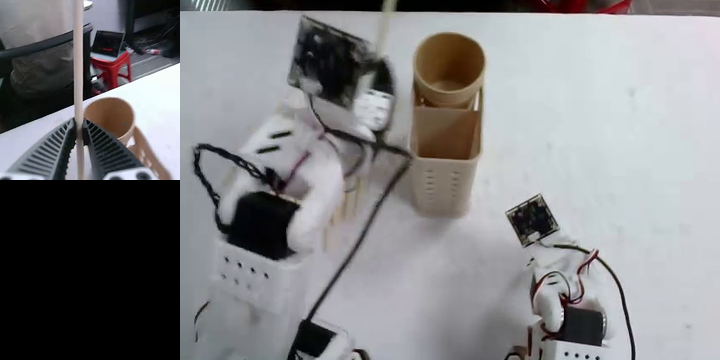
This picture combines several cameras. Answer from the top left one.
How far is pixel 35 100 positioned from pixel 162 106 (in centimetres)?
49.0

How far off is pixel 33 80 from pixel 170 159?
501 millimetres

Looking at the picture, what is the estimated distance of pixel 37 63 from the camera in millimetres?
584

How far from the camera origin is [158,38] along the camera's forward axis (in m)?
2.166

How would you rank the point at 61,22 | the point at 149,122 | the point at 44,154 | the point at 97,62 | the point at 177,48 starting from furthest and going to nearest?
the point at 177,48 → the point at 97,62 → the point at 61,22 → the point at 149,122 → the point at 44,154

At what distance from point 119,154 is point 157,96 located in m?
0.422

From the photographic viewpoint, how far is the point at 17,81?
2.043ft

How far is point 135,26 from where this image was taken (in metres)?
2.227

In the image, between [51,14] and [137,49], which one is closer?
[51,14]

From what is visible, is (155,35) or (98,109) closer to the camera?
(98,109)

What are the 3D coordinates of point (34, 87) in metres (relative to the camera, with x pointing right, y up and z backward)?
(-0.218, 0.011, -0.659)

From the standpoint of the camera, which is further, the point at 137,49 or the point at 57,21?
the point at 137,49

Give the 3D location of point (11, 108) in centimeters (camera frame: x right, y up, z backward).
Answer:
(-32.7, -7.9, -70.4)

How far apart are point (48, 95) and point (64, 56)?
0.642 feet

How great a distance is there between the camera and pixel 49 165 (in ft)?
0.288

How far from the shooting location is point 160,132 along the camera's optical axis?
0.400 meters

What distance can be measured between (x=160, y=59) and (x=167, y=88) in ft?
4.977

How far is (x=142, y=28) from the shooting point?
2.292 metres

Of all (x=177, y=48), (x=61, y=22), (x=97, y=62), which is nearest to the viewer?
(x=61, y=22)

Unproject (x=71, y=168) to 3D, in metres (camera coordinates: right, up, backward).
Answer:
(-0.040, -0.169, -0.370)

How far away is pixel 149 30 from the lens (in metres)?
2.330

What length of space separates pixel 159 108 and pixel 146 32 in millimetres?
2139

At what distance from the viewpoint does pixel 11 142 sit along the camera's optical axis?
0.427 m
